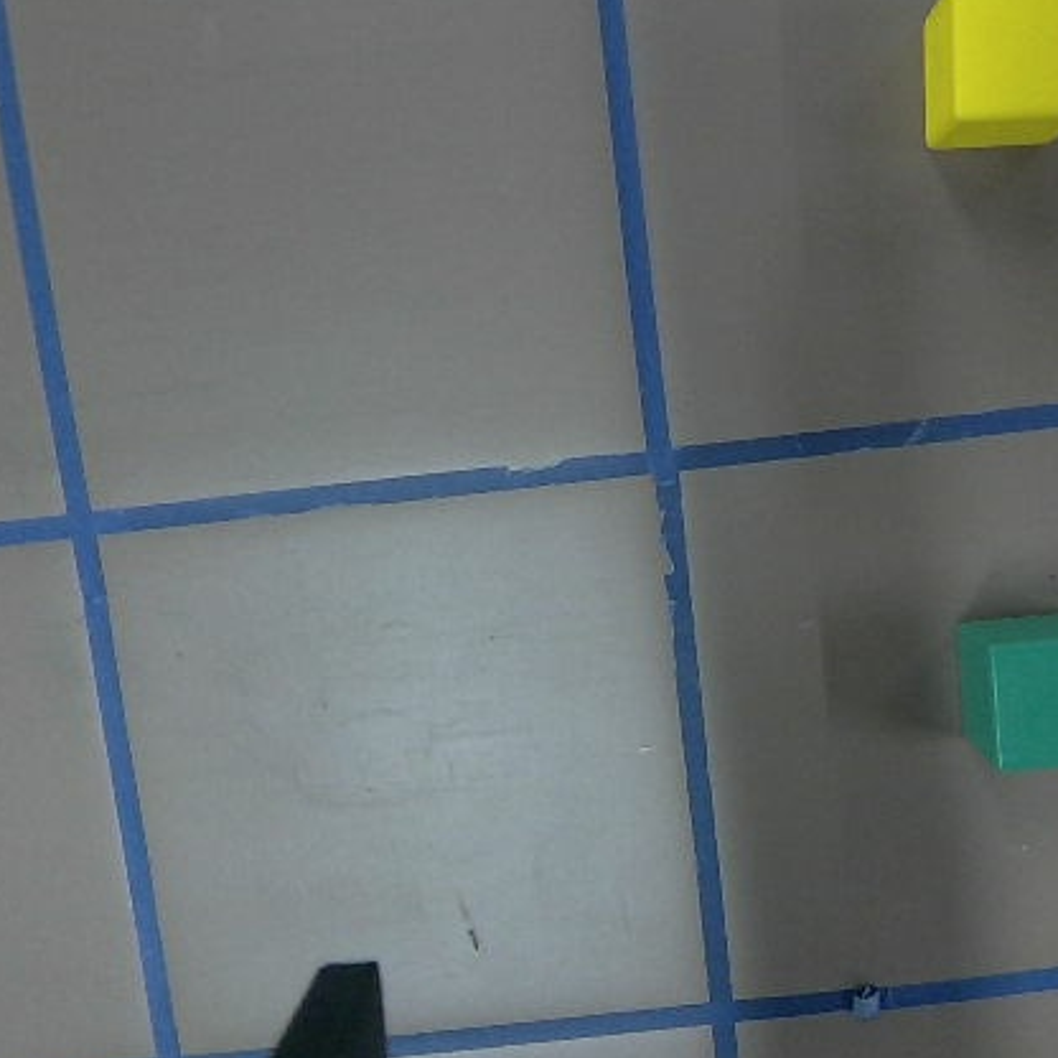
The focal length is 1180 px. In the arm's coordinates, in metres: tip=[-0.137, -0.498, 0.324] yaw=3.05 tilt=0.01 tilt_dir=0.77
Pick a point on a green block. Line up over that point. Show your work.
Green block: pixel (1038, 675)
Where the gripper would land: (680, 605)
Offset right in the image ≈ 0.132 m
Offset up in the image ≈ -0.020 m
Image right, in the arm's axes = (cos(yaw), sin(yaw)) = (cos(3.05), sin(3.05)) = (-0.996, 0.091)
Image up, in the arm's axes = (-sin(yaw), cos(yaw)) = (-0.091, -0.996)
Move = offset right × image right + offset up × image up = 0.132 × (-0.996, 0.091) + (-0.020) × (-0.091, -0.996) = (-0.130, 0.032) m
Target = tip + move = (-0.137, -0.498) + (-0.130, 0.032) = (-0.267, -0.466) m
Distance to move = √((-0.130)² + 0.032²) = 0.134 m
Already lined up (within 0.02 m)? 0.134 ≥ 0.02, so no
